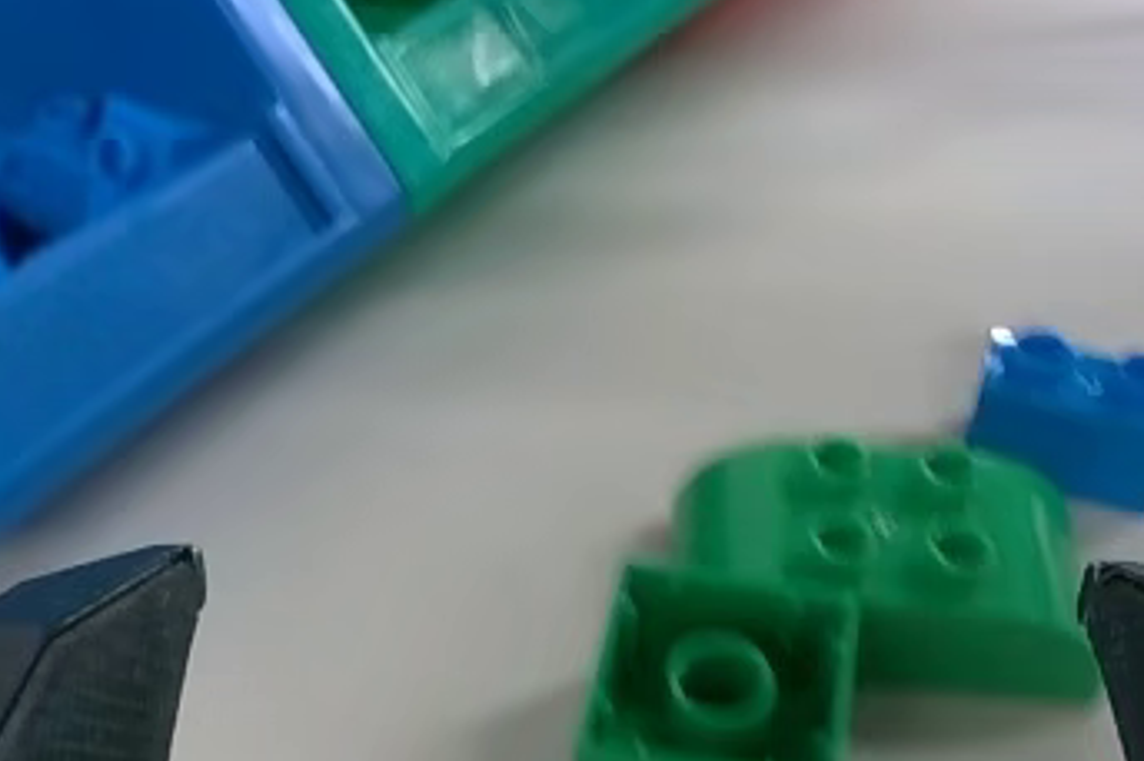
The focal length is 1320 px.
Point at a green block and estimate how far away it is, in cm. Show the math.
Position in the image: (710, 752)
Endpoints: (592, 691), (847, 741)
Apparent size = sqrt((847 - 592)^2 + (741 - 691)^2) = 260 px
Real size ≈ 3.2 cm
Distance from the camera = focal length * real size / apparent size = 1320 * 3.2 / 260 = 16.2 cm
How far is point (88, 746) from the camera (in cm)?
7.8
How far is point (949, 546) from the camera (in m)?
0.183
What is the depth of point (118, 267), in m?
0.194
